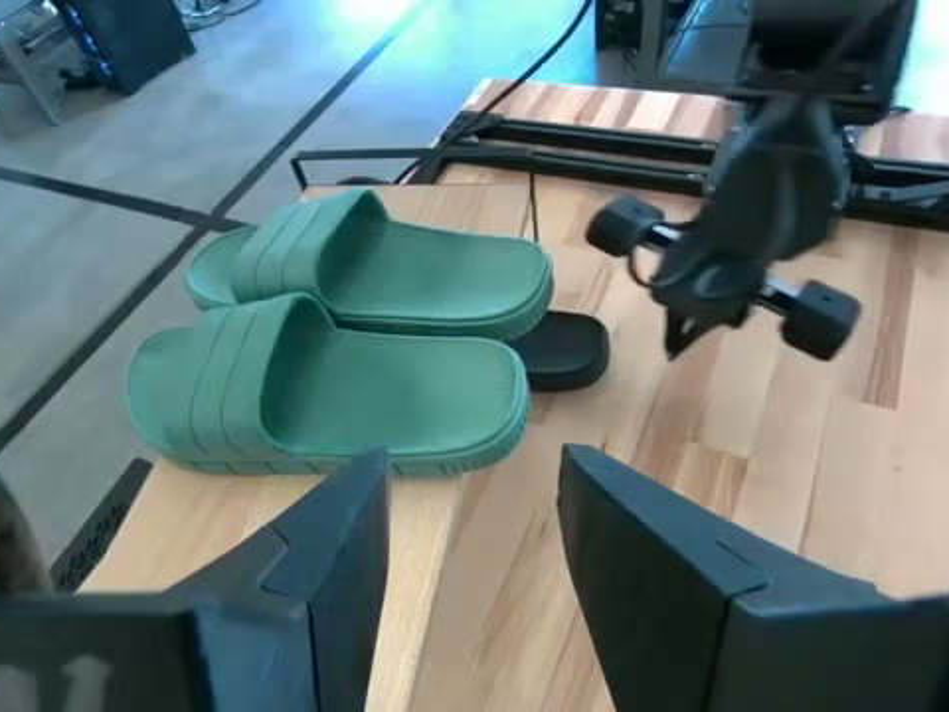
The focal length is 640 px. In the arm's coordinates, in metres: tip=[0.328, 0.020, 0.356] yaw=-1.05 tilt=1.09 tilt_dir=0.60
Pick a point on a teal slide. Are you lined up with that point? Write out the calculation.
Teal slide: pixel (404, 277)
Going straight down, the gripper lands: below the picture
Offset right in the picture ≈ -0.048 m
Offset up in the picture ≈ 0.273 m
Picture right, in the arm's axes = (cos(yaw), sin(yaw)) = (cos(-1.05), sin(-1.05)) = (0.498, -0.867)
Picture up, in the arm's axes = (-sin(yaw), cos(yaw)) = (0.867, 0.498)
Move = offset right × picture right + offset up × picture up = -0.048 × (0.498, -0.867) + 0.273 × (0.867, 0.498) = (0.213, 0.178) m
New position = tip + move = (0.328, 0.020) + (0.213, 0.178) = (0.541, 0.198) m
Length of the move = √(0.213² + 0.178²) = 0.278 m
Lined up (within 0.02 m)? 0.278 ≥ 0.02, so no
